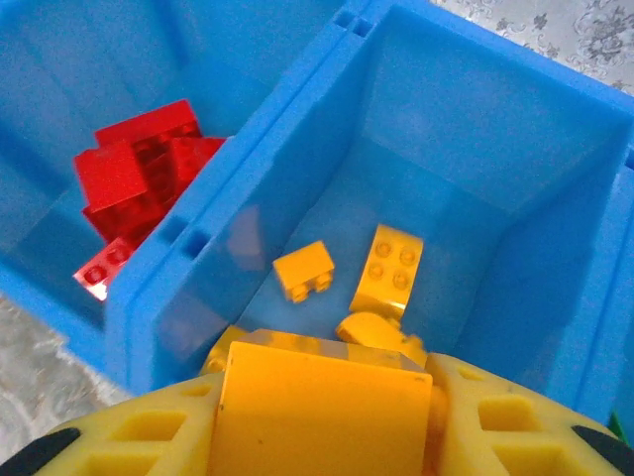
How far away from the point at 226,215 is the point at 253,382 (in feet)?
0.303

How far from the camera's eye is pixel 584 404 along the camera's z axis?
0.136 metres

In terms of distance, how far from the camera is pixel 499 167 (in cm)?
24.8

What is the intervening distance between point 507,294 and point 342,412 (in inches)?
7.03

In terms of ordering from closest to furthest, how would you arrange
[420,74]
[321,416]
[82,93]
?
[321,416] < [420,74] < [82,93]

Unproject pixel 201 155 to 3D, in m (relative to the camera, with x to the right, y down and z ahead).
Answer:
(-0.074, -0.052, 0.243)

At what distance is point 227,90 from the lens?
305 millimetres

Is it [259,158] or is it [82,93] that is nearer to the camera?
[259,158]

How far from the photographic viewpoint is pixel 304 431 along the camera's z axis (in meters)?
0.069

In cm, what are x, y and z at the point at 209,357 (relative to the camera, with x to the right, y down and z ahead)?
(-5.9, 6.4, 20.9)

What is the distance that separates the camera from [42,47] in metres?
0.221

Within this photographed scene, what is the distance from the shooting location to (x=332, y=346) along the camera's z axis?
0.084 m

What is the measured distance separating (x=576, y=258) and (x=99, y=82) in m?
0.304

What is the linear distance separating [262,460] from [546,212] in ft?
0.720

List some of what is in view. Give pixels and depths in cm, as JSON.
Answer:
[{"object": "orange-yellow brick", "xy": [322, 402], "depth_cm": 6.9}]

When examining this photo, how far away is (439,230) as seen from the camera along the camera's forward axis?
0.274 m

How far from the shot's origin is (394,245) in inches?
9.69

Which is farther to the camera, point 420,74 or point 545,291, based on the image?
point 420,74
